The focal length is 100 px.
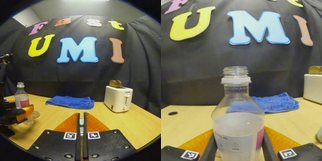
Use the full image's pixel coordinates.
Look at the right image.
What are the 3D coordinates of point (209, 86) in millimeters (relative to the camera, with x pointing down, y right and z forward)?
(36, -165, 490)

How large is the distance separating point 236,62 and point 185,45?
322 millimetres

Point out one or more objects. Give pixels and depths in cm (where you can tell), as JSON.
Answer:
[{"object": "table", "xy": [163, 129], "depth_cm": 22.5}, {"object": "water bottle", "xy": [238, 132]}, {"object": "blue towel", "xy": [276, 103], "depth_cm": 39.5}, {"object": "toaster", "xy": [321, 88]}]

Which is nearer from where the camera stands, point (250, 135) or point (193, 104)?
point (250, 135)

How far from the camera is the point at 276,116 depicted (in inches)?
12.82

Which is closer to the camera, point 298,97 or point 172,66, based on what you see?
point 172,66

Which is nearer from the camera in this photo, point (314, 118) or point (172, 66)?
point (314, 118)

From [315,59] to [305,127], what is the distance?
53.6 cm

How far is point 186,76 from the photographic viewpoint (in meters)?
0.470

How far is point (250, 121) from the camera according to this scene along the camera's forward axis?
0.084 metres

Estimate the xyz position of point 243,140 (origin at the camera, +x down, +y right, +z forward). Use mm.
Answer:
(65, 2, 78)

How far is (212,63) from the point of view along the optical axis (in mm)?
473

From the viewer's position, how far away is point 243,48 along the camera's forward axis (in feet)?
1.563

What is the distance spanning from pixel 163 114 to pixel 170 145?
0.324m

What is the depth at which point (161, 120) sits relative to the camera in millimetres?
299

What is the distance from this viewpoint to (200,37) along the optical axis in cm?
45.9

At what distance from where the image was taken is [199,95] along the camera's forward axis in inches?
19.52

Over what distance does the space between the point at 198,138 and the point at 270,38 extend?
22.03 inches
